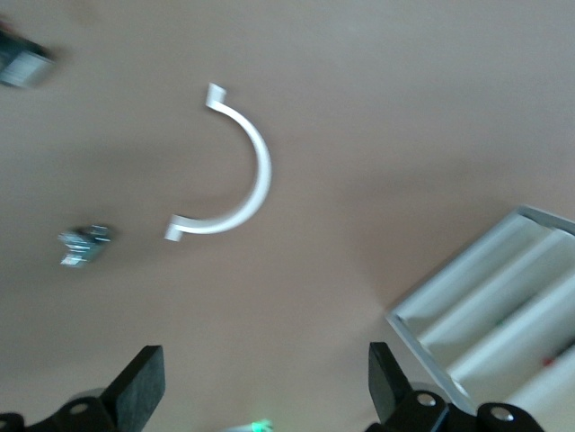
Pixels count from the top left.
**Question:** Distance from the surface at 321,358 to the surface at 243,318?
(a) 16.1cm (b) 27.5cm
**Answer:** a

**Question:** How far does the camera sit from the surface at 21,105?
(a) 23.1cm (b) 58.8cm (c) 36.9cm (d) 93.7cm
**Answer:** c

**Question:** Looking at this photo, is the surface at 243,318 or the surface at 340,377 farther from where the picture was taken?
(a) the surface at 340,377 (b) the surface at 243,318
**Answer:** a

